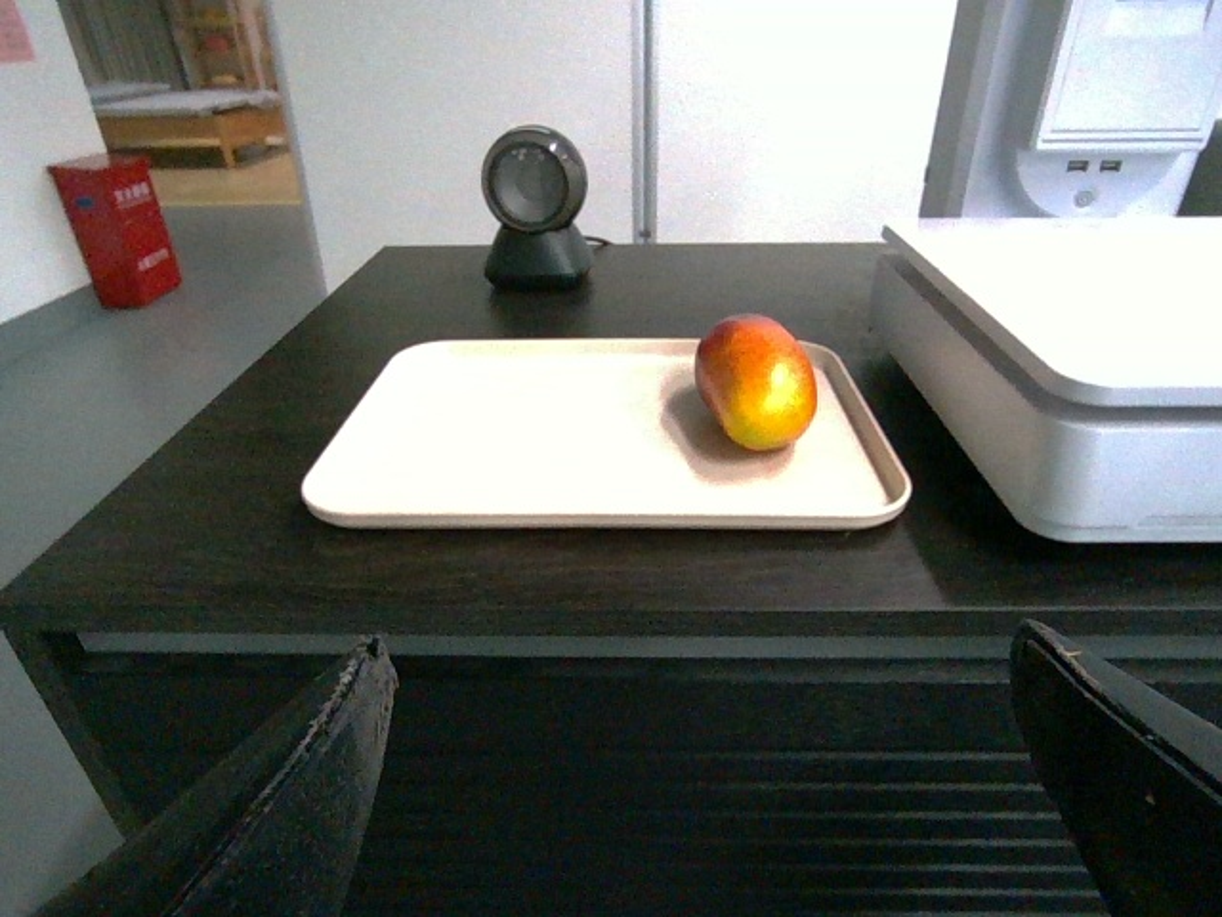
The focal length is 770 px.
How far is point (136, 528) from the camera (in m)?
0.380
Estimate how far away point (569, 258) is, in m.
0.697
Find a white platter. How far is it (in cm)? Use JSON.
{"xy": [489, 434], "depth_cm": 45.4}
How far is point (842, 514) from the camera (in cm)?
36.2
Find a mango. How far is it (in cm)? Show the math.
Position in the image: (757, 383)
Opposite edges: (713, 412), (802, 350)
Size in the image = sqrt((802 - 713)**2 + (412 - 350)**2) = 108 px
True size ~ 6.0 cm
Distance = focal length * true size / size in the image = 770 * 6.0 / 108 = 42.8 cm
